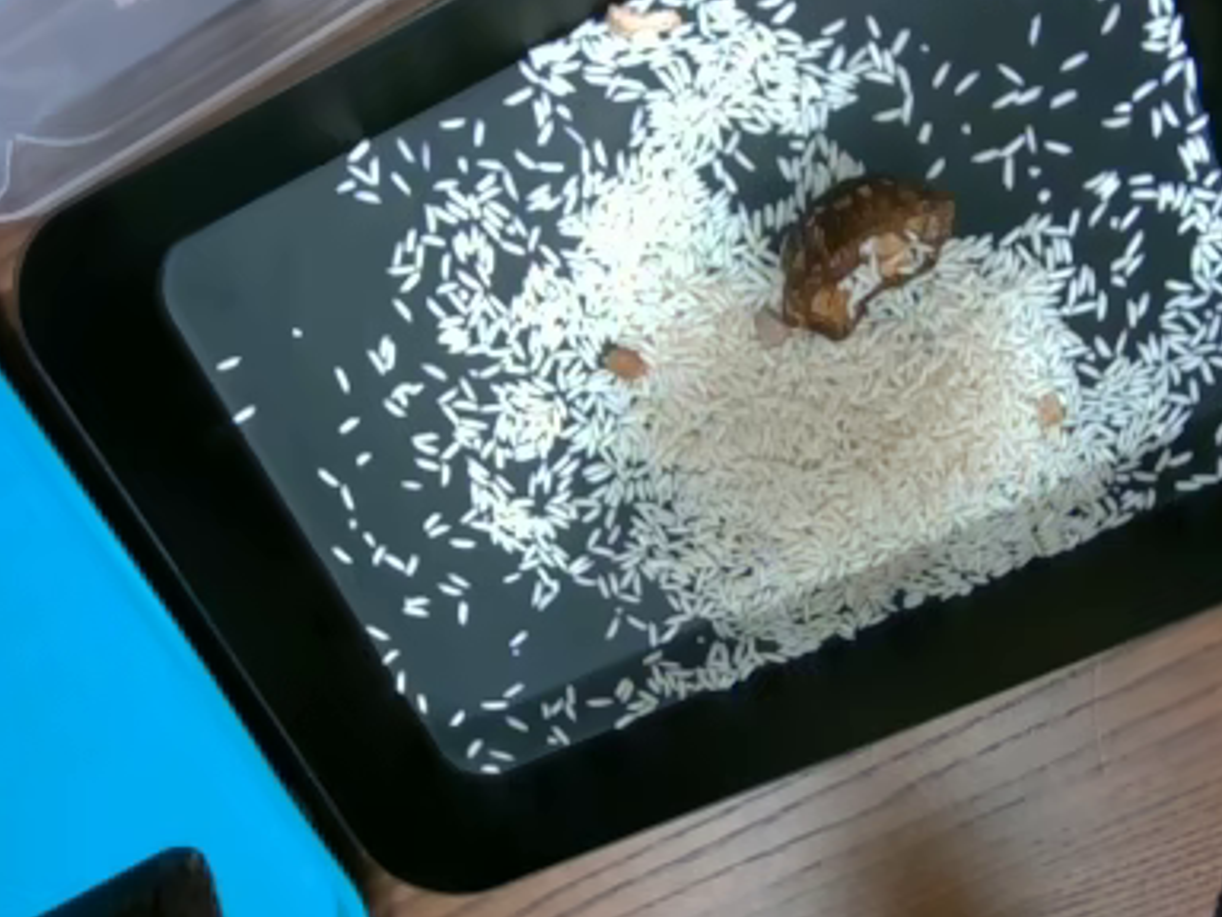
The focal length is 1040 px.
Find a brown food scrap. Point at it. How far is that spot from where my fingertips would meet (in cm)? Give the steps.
Where the fingertips would meet: at (708, 909), depth: about 9.5 cm
Brown food scrap: at (879, 221), depth: about 22.4 cm
Ahead = object depth - fingertip depth = 22.4 - 9.5 = 12.9 cm
Right of the fingertips: about 3.7 cm
Down from the fingertips: about -10.2 cm
Straight-line distance = sqrt(ahead^2 + right^2 + down^2) = sqrt(12.9^2 + 3.7^2 + (-10.2)^2) = 16.9 cm
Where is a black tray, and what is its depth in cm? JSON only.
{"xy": [453, 826], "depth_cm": 28.7}
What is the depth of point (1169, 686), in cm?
29.2
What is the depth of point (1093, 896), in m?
0.315
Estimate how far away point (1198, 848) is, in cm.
31.0
